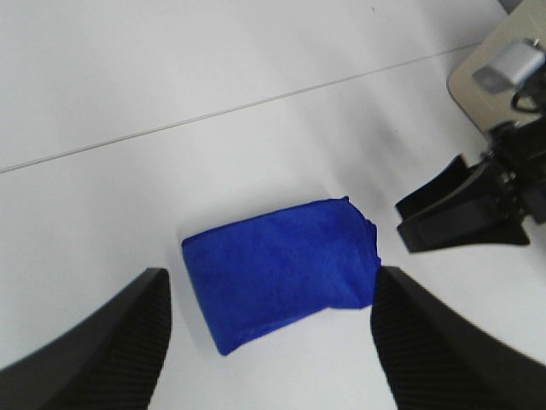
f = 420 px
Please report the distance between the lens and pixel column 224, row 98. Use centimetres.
46.5 cm
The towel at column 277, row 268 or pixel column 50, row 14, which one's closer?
the towel at column 277, row 268
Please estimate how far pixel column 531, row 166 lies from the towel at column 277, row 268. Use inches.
8.3 in
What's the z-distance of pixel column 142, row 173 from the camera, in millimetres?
405 mm
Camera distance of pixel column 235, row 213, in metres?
0.420 m
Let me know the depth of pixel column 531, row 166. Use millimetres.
293 mm
